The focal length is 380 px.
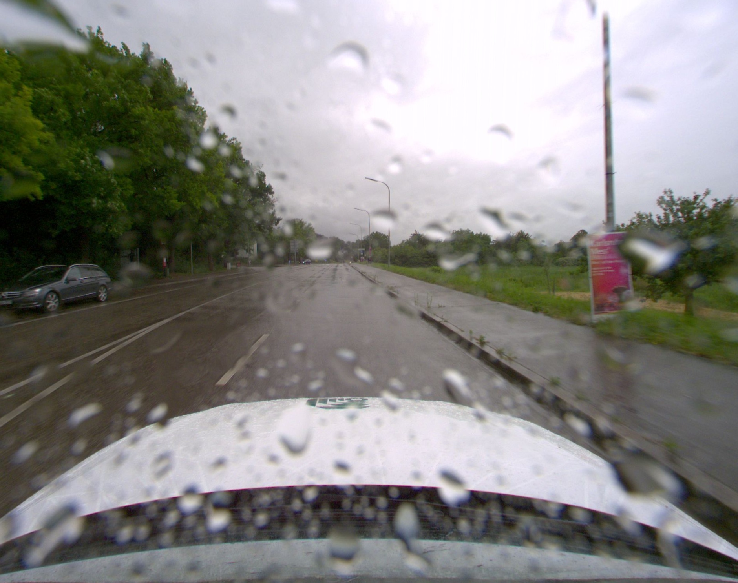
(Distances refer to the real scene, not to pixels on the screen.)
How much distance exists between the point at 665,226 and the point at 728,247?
14.6 ft

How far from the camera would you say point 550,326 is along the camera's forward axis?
24.4ft

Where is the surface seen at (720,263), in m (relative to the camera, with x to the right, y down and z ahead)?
(15.11, -1.32, 18.24)

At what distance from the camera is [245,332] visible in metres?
7.58

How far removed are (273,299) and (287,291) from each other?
10.2 ft

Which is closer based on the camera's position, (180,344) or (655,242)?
(180,344)

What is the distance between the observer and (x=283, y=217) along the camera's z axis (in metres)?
58.1

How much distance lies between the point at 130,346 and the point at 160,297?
8.90 metres

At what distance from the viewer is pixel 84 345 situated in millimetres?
6398

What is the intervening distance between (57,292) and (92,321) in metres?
3.57

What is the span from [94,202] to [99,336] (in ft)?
31.3

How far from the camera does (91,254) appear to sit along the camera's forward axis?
73.8 feet

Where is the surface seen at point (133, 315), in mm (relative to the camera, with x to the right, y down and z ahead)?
(-6423, 648, 9782)

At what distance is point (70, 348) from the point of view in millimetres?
6173

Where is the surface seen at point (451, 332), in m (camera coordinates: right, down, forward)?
(1.51, 0.75, 7.66)

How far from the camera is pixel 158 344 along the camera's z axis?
639 cm

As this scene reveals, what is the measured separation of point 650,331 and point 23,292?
14790 millimetres

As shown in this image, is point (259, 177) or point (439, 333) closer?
point (439, 333)

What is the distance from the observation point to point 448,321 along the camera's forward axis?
8287 mm

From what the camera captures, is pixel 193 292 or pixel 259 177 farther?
pixel 259 177

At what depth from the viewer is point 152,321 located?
896 cm

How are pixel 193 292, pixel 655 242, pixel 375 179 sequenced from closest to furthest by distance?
1. pixel 193 292
2. pixel 655 242
3. pixel 375 179

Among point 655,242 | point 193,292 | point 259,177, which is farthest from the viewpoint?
point 259,177
